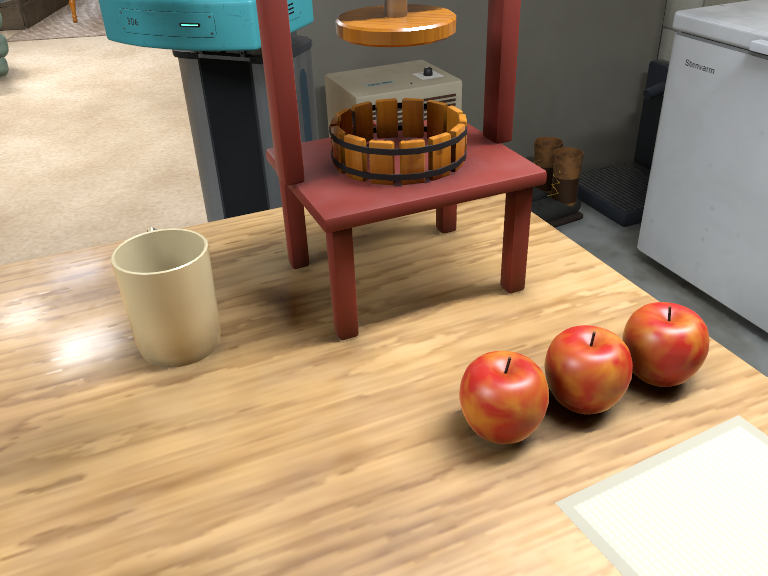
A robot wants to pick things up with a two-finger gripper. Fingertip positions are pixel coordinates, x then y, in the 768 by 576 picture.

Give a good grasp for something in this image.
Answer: [[449, 387], [560, 398]]

